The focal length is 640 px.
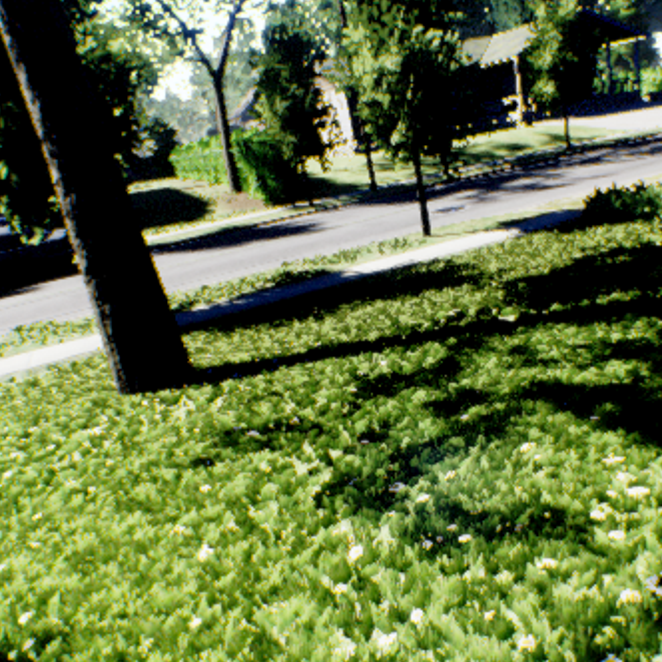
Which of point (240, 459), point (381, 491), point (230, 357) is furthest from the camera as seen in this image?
point (230, 357)

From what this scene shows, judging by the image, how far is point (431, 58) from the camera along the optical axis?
12385mm

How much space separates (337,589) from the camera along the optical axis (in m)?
2.51

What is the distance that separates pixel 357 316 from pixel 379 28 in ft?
21.2

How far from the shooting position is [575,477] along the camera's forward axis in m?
2.78

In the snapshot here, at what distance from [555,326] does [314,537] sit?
3.07m

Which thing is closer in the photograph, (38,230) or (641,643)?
(641,643)

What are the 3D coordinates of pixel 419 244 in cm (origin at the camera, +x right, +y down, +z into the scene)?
(205, -193, 1421)

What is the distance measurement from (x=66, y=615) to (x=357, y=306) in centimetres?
704

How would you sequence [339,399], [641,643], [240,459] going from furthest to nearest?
[339,399]
[240,459]
[641,643]

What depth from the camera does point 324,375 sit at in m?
5.77

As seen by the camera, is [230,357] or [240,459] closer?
[240,459]

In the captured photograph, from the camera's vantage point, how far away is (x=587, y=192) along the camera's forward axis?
17.0 meters

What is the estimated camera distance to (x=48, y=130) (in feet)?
21.9

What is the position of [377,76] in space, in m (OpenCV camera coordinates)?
(1.00, -5.10, 12.92)

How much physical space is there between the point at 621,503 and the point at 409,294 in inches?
277

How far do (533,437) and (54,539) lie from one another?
273 cm

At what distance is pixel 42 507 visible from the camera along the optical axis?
4.33 metres

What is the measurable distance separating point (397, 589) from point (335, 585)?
0.85ft

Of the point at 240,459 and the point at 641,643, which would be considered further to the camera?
the point at 240,459

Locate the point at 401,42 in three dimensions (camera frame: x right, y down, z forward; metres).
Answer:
(1.42, -5.53, 12.33)

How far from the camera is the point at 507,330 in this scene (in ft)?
18.2

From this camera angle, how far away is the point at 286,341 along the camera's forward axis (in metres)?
8.46
